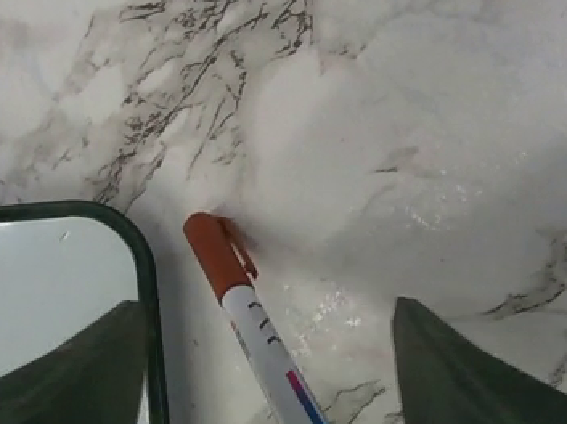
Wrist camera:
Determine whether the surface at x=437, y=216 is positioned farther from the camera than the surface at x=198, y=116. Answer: no
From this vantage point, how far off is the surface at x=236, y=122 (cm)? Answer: Estimated at 20.6 cm.
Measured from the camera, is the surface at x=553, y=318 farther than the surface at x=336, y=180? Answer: no
